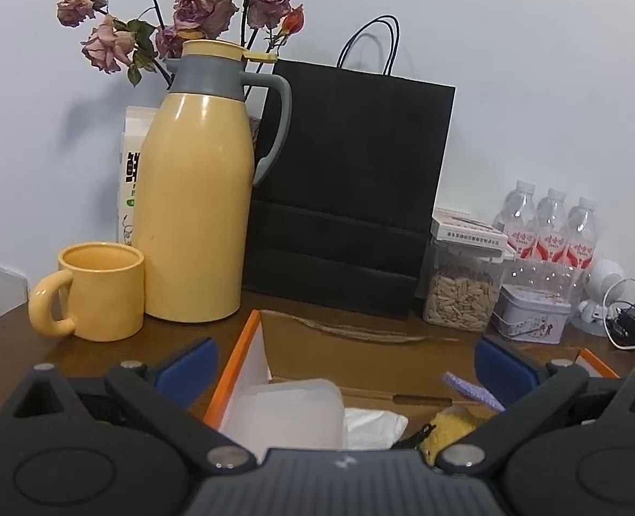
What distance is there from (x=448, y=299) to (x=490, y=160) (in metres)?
0.248

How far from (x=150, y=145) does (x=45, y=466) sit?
1.315 ft

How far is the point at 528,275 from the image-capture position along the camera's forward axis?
1.915ft

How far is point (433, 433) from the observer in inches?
9.64

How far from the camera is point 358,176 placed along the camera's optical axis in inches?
20.60

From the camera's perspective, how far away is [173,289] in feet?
1.370

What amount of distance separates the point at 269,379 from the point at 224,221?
178mm

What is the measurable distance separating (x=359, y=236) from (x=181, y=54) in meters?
0.323

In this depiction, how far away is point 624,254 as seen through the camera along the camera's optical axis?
60.3cm

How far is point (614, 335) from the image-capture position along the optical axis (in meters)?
0.572

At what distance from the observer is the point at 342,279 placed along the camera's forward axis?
1.801 feet

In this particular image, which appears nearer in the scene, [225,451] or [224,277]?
[225,451]

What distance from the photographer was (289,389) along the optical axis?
0.217m

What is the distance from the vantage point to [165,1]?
1.916ft

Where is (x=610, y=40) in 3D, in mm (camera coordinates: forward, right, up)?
(507, 528, 394)

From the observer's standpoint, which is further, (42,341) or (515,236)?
(515,236)

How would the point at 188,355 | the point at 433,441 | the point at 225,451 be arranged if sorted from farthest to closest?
the point at 433,441 → the point at 188,355 → the point at 225,451

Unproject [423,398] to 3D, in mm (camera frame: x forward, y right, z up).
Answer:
(351, 97, -132)

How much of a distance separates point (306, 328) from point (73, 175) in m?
0.633

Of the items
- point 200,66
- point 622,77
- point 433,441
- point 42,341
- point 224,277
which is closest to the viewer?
point 433,441

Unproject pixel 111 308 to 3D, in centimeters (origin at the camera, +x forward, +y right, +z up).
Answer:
(35.6, -20.2, -5.0)

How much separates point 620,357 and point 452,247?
1.142 ft

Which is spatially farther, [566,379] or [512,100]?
[512,100]
